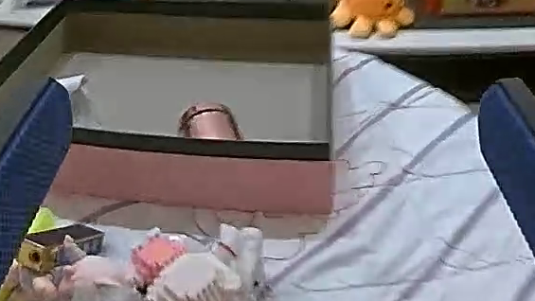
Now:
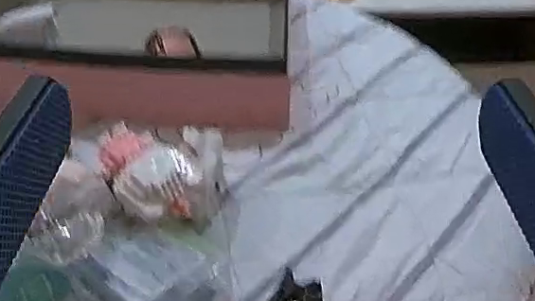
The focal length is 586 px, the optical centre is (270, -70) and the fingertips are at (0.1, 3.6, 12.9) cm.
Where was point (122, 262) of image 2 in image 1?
out of view
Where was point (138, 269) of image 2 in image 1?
out of view
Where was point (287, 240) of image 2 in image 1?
out of view
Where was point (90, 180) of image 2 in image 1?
[122, 287]
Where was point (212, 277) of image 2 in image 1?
out of view
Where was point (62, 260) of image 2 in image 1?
out of view
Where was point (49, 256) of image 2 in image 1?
out of view
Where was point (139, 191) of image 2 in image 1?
out of view
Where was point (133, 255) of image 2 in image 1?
out of view
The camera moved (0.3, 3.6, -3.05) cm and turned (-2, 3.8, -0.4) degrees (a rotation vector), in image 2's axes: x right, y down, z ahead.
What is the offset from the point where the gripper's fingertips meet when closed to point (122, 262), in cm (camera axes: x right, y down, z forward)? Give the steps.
In image 1: out of view, so can't triangulate
Depth ≈ 23.6 cm
Right of the camera ≈ -6.9 cm
Down from the camera ≈ 15.6 cm
From the fingertips = (right, down, depth) - fingertips = (-6.9, 15.6, 23.6) - (0.1, 3.6, 12.9) = (-7.0, 12.0, 10.7) cm
Between the fingers? no
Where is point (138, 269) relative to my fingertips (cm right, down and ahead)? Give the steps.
In image 1: out of view, so can't triangulate
Depth ≈ 23.3 cm
Right of the camera ≈ -6.1 cm
Down from the camera ≈ 15.7 cm
From the fingertips = (right, down, depth) - fingertips = (-6.1, 15.7, 23.3) - (0.1, 3.6, 12.9) = (-6.2, 12.1, 10.4) cm
Between the fingers? no
